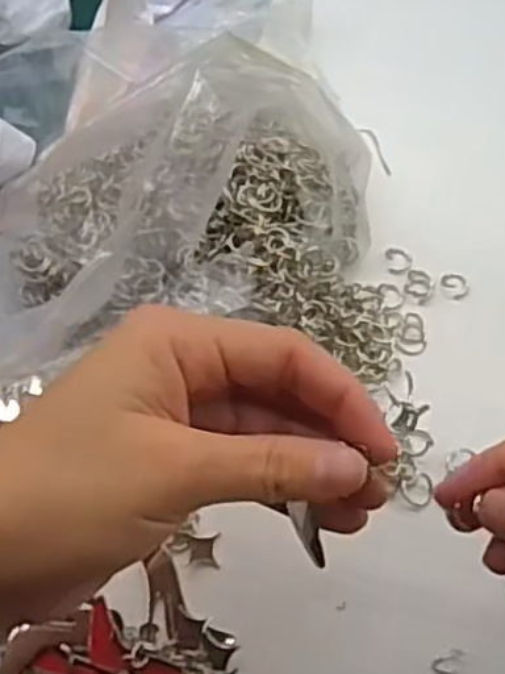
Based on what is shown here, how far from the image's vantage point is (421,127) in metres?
0.416

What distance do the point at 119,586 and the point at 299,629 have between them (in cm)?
6.9

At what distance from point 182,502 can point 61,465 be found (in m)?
0.033

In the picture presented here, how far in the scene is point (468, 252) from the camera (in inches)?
14.90

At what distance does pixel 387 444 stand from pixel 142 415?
0.236 feet

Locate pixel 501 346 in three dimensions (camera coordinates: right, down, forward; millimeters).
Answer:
(108, 4, 357)

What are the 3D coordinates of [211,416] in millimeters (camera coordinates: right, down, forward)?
(-13, 25, 269)

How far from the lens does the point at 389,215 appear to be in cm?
39.1

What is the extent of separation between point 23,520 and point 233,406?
82mm

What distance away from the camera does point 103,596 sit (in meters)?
0.324

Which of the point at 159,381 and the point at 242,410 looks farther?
the point at 242,410

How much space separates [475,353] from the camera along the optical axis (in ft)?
1.173

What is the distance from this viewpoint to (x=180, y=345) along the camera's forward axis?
0.776ft

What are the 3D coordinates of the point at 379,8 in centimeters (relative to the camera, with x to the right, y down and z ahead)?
(7.2, -18.7, 45.5)

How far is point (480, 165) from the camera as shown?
0.402 metres

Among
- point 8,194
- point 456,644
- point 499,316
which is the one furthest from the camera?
point 8,194

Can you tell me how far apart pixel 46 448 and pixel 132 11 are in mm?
330

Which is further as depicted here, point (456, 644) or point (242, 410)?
point (456, 644)

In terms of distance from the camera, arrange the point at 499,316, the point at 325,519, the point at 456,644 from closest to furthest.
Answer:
the point at 325,519
the point at 456,644
the point at 499,316

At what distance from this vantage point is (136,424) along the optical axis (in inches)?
8.78

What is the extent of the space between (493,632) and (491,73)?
0.279m

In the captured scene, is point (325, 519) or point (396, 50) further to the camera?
point (396, 50)

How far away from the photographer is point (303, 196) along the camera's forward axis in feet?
1.198
